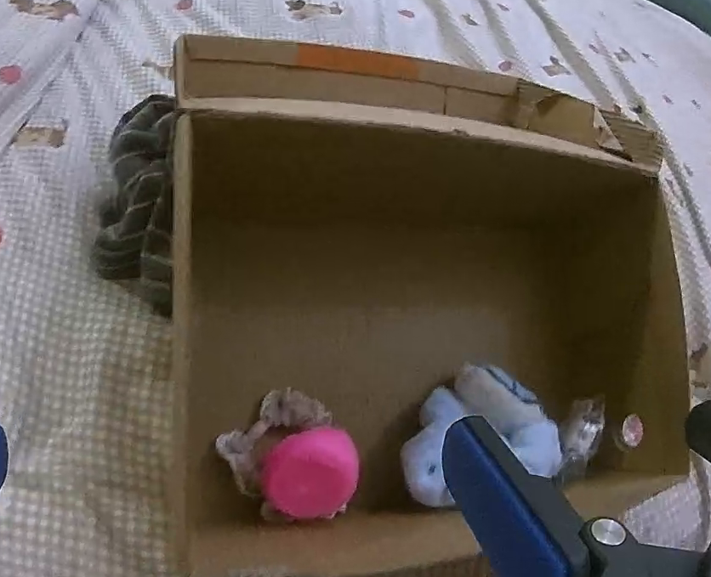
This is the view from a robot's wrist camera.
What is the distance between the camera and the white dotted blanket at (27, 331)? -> Around 26.9 centimeters.
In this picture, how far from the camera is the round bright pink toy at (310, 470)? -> Somewhere near 23.2 centimeters.
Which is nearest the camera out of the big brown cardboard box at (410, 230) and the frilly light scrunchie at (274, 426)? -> I'd say the frilly light scrunchie.
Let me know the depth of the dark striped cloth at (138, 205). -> Approximately 29.2 centimeters.
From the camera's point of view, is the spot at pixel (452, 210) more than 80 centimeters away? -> No
